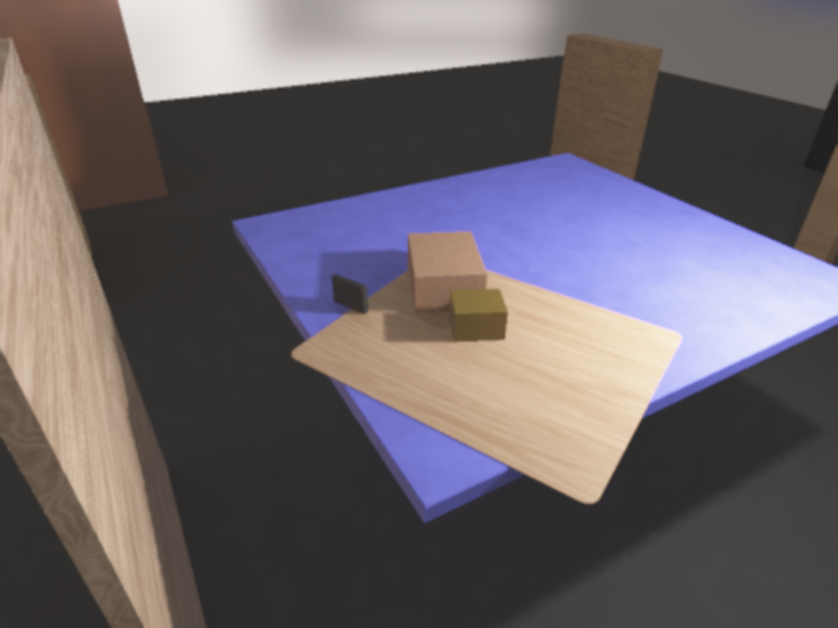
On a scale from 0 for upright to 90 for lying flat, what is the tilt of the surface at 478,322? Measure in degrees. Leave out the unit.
0

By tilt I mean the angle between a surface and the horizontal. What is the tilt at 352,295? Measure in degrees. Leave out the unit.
89

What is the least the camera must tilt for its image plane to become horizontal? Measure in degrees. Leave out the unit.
56

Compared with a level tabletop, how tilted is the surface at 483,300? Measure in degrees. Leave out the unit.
0

